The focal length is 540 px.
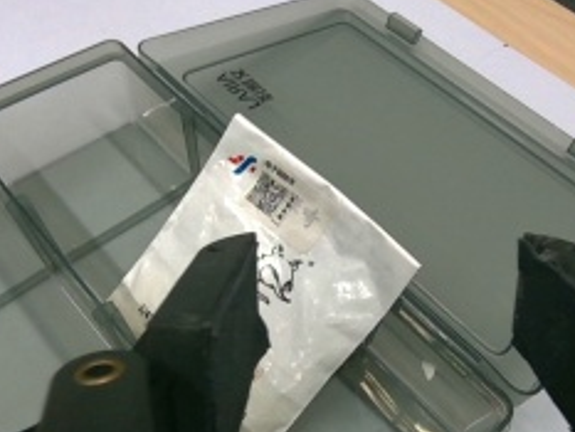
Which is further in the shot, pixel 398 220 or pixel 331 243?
pixel 398 220

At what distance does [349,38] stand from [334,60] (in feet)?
0.066

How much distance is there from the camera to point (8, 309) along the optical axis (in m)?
0.193

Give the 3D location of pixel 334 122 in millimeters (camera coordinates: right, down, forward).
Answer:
(22, -43, 246)

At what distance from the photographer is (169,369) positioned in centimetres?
7.3

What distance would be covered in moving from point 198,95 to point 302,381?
0.432 ft

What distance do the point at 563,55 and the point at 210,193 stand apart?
25.4 cm

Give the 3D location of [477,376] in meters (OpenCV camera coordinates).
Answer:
(0.055, 0.047, 0.149)

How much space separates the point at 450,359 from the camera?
15.3cm

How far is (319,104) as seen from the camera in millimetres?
250

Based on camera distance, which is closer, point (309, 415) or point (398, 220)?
point (309, 415)

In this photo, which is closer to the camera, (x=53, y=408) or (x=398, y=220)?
(x=53, y=408)

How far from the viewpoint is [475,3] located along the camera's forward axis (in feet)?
1.113

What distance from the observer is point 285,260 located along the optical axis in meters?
0.168

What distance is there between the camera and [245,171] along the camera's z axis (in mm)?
177

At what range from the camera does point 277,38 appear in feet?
0.867

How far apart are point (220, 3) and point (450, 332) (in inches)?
8.83
